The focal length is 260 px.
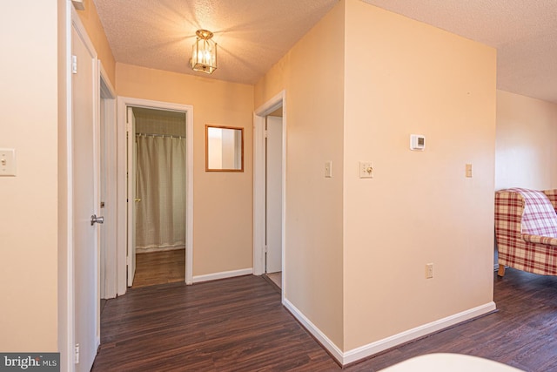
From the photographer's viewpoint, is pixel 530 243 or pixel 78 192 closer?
pixel 78 192

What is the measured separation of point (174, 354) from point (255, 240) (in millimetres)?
1597

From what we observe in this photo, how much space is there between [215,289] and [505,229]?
340 cm

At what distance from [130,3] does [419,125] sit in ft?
7.26

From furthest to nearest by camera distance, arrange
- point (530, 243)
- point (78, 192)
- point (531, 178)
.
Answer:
1. point (531, 178)
2. point (530, 243)
3. point (78, 192)

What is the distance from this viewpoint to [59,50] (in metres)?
1.15

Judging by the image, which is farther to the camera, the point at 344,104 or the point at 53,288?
the point at 344,104

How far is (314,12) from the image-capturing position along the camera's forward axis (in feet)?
5.99

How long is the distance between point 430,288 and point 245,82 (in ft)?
9.34

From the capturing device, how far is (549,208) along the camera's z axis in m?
3.11

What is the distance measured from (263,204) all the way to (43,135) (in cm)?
236

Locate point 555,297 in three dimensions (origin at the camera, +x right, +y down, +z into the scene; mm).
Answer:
(2816, 1132, 2631)

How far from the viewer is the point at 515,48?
235 centimetres

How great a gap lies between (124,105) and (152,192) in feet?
6.48

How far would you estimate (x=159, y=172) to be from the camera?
4332 mm

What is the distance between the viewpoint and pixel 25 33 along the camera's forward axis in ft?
3.50

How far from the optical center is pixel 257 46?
2303 millimetres

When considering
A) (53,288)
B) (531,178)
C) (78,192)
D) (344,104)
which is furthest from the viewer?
(531,178)

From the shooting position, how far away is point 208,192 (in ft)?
10.1

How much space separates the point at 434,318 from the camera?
2.07m

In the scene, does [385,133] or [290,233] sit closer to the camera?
[385,133]

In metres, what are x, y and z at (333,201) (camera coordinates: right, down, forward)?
(0.38, 0.11, 1.80)

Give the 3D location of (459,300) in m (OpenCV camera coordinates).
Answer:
(1.55, 0.97, 2.21)
